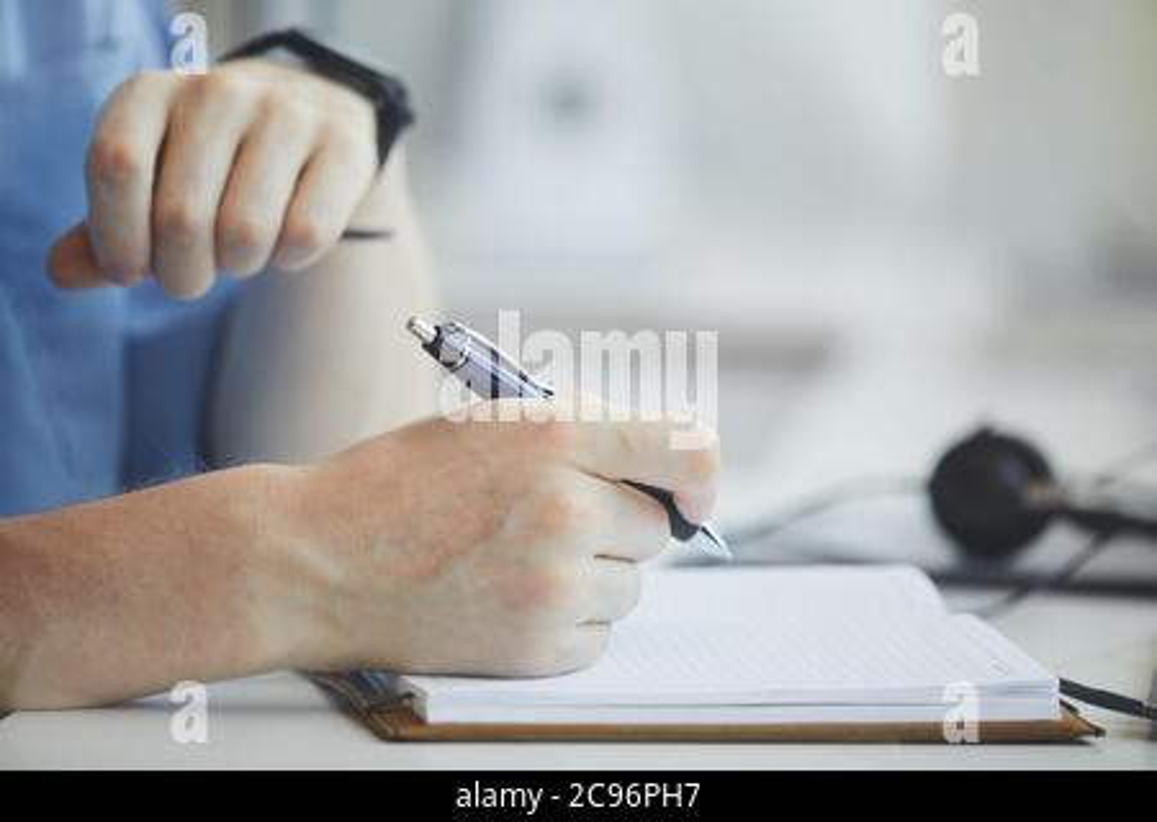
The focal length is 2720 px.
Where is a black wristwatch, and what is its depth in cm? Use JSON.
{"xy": [345, 75], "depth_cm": 100.1}
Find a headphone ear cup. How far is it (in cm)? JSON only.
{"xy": [988, 494], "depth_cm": 107.0}
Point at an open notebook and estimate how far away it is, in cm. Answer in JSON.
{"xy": [770, 661], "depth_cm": 80.3}
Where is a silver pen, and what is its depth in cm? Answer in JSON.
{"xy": [520, 384], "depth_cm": 81.6}
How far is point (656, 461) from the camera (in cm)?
79.5
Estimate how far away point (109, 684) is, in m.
0.783
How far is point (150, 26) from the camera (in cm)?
118.4
